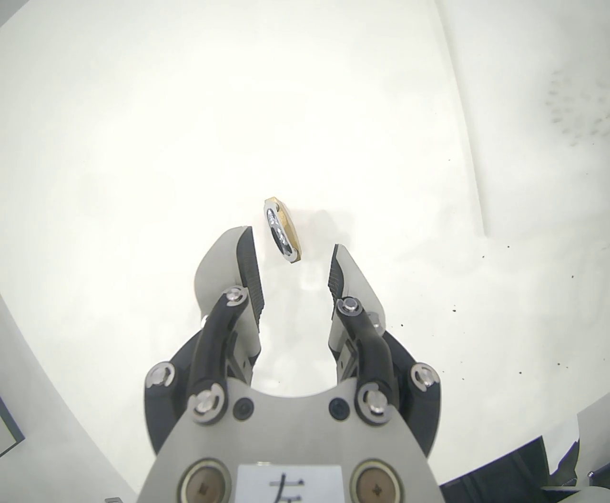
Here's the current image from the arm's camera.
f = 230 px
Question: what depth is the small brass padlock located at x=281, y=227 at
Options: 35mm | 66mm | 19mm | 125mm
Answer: 125mm

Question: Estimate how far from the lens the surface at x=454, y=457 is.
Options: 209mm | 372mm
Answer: 209mm

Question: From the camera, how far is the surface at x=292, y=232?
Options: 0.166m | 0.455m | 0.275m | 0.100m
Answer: 0.166m

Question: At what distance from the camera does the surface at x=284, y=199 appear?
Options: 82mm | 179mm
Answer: 179mm

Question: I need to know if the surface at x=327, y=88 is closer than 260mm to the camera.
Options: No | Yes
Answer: Yes

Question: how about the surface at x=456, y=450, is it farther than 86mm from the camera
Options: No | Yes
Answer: Yes

